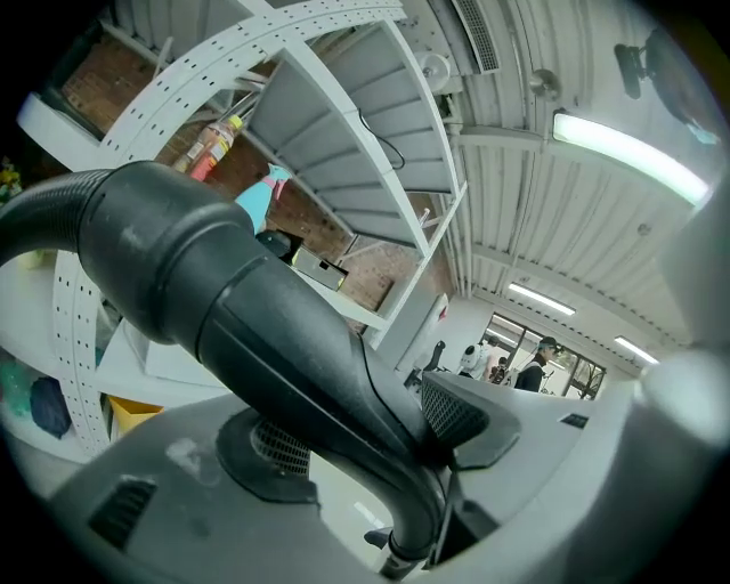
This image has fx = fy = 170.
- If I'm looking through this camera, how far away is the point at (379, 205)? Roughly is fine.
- 29in
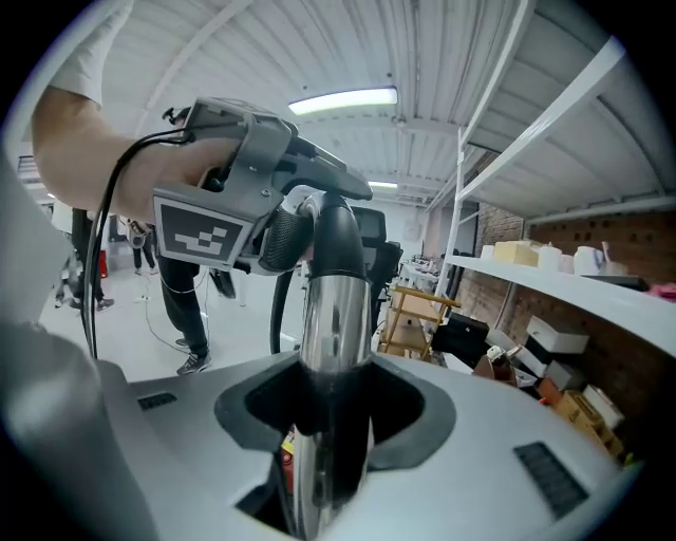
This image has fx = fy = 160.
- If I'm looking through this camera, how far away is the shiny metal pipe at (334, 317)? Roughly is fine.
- 3in
